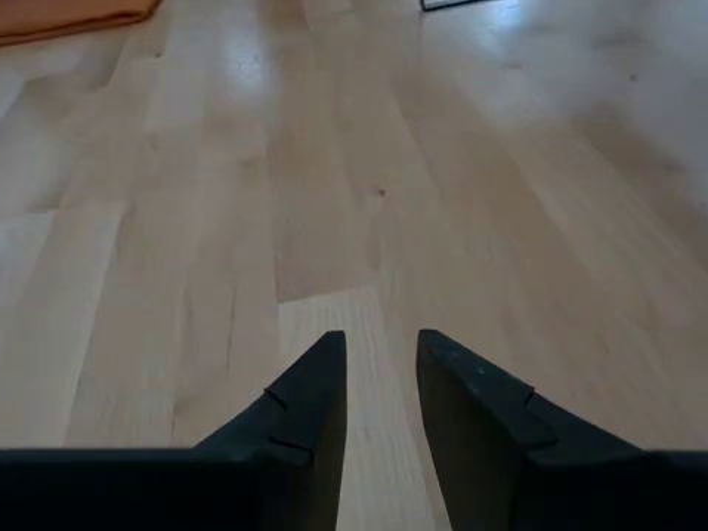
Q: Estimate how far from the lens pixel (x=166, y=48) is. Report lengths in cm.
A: about 42.6 centimeters
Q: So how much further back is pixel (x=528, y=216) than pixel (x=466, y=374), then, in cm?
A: about 14.9 centimeters
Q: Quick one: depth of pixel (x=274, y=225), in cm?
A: about 24.7 centimeters
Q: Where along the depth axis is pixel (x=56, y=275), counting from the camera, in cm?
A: about 24.1 centimeters
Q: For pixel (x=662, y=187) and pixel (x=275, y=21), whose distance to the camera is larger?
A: pixel (x=275, y=21)
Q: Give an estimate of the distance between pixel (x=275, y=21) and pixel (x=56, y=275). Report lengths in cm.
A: about 31.0 centimeters
